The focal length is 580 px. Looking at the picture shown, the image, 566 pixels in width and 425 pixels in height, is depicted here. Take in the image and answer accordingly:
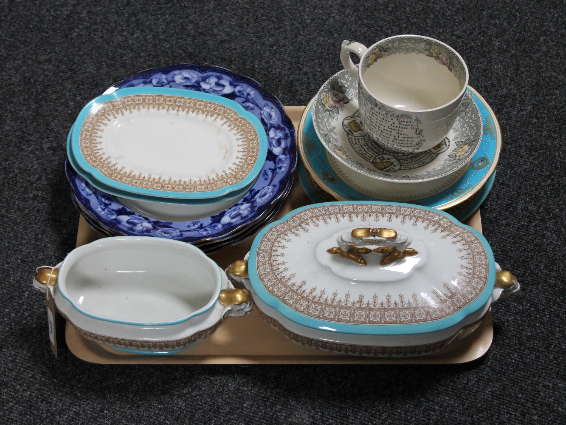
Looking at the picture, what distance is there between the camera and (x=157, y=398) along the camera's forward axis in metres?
0.77

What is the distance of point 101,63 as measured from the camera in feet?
3.56

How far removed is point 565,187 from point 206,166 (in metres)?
0.60

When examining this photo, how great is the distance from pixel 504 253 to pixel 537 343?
141 mm

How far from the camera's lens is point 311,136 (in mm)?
747

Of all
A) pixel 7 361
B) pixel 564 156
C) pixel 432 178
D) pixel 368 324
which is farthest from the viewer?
pixel 564 156

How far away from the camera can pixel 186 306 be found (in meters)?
0.70

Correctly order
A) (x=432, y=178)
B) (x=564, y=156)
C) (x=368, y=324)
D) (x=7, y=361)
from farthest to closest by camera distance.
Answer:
1. (x=564, y=156)
2. (x=7, y=361)
3. (x=432, y=178)
4. (x=368, y=324)

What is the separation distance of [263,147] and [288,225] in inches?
6.4

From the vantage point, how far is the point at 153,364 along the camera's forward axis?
78 centimetres

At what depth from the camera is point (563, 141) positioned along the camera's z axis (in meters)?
1.00

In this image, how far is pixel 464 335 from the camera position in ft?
2.10

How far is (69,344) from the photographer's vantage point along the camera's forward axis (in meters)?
0.70

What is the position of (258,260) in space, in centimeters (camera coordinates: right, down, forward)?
(-3, 5, 59)

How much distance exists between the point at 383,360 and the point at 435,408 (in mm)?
127

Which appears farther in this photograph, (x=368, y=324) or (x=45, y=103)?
(x=45, y=103)

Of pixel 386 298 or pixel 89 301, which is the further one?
pixel 89 301

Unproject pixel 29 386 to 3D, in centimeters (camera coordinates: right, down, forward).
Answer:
(-35, 24, 79)

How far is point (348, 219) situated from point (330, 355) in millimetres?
180

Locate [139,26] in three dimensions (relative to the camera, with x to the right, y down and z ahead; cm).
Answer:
(-28, -36, 113)

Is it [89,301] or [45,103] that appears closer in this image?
[89,301]

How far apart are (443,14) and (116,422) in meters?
0.93

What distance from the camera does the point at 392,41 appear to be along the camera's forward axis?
0.71 meters
